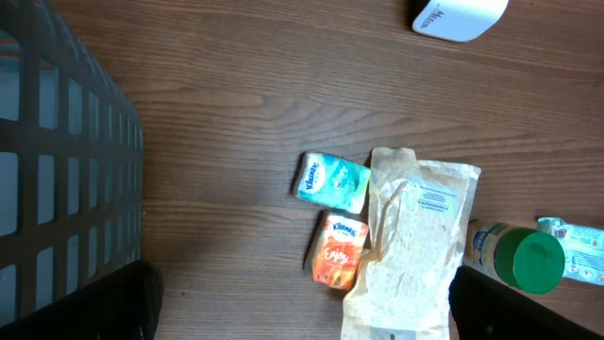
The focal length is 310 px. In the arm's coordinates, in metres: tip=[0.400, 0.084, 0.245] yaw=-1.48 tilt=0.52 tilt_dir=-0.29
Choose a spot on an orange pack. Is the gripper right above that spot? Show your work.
Orange pack: pixel (336, 249)
Spot straight below the gripper: (256, 205)
Error right in the image ≈ 0.085 m
Error up in the image ≈ -0.046 m
Image right, in the arm's axes = (cos(yaw), sin(yaw)) = (cos(-1.48), sin(-1.48)) = (0.091, -0.996)
Image up, in the arm's axes = (-sin(yaw), cos(yaw)) = (0.996, 0.091)
Move = error right × image right + error up × image up = 0.085 × (0.091, -0.996) + (-0.046) × (0.996, 0.091) = (-0.038, -0.089) m
Target = tip + move = (0.400, 0.084) + (-0.038, -0.089) = (0.362, -0.005) m
Length of the move = √((-0.038)² + (-0.089)²) = 0.097 m
Lined up (within 0.02 m)? 0.097 ≥ 0.02, so no
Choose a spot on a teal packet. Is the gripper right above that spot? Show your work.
Teal packet: pixel (332, 180)
Spot straight below the gripper: (256, 205)
Error right in the image ≈ 0.078 m
Error up in the image ≈ 0.029 m
Image right, in the arm's axes = (cos(yaw), sin(yaw)) = (cos(-1.48), sin(-1.48)) = (0.091, -0.996)
Image up, in the arm's axes = (-sin(yaw), cos(yaw)) = (0.996, 0.091)
Move = error right × image right + error up × image up = 0.078 × (0.091, -0.996) + 0.029 × (0.996, 0.091) = (0.036, -0.075) m
Target = tip + move = (0.400, 0.084) + (0.036, -0.075) = (0.436, 0.009) m
Length of the move = √(0.036² + (-0.075)²) = 0.083 m
Lined up (within 0.02 m)? 0.083 ≥ 0.02, so no
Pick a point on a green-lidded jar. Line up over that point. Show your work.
Green-lidded jar: pixel (514, 253)
Spot straight below the gripper: (256, 205)
Error right in the image ≈ 0.258 m
Error up in the image ≈ -0.044 m
Image right, in the arm's axes = (cos(yaw), sin(yaw)) = (cos(-1.48), sin(-1.48)) = (0.091, -0.996)
Image up, in the arm's axes = (-sin(yaw), cos(yaw)) = (0.996, 0.091)
Move = error right × image right + error up × image up = 0.258 × (0.091, -0.996) + (-0.044) × (0.996, 0.091) = (-0.020, -0.261) m
Target = tip + move = (0.400, 0.084) + (-0.020, -0.261) = (0.380, -0.177) m
Length of the move = √((-0.020)² + (-0.261)²) = 0.262 m
Already lined up (within 0.02 m)? 0.262 ≥ 0.02, so no
